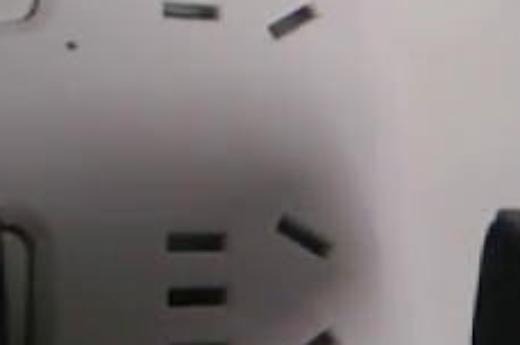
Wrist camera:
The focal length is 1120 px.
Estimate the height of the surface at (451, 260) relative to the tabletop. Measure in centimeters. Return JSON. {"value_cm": 0}
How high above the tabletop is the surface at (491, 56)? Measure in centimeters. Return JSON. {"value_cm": 0}
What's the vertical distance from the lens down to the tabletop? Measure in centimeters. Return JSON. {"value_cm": 15}
